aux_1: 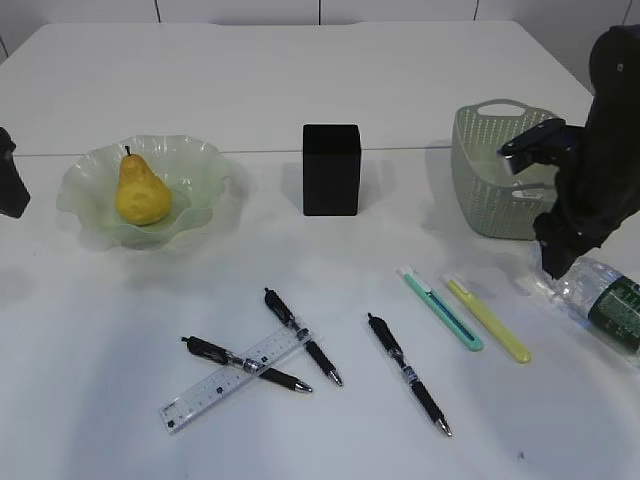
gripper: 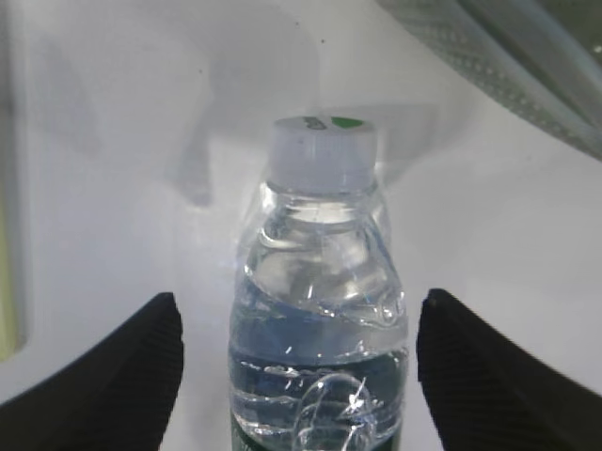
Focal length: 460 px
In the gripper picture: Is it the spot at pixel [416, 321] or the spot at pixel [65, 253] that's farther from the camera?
spot at pixel [416, 321]

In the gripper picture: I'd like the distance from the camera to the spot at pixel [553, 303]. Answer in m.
0.205

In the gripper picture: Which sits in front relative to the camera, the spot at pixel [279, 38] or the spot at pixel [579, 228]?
spot at pixel [279, 38]

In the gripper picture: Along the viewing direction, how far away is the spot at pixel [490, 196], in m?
0.183

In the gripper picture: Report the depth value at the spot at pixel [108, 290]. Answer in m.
0.173

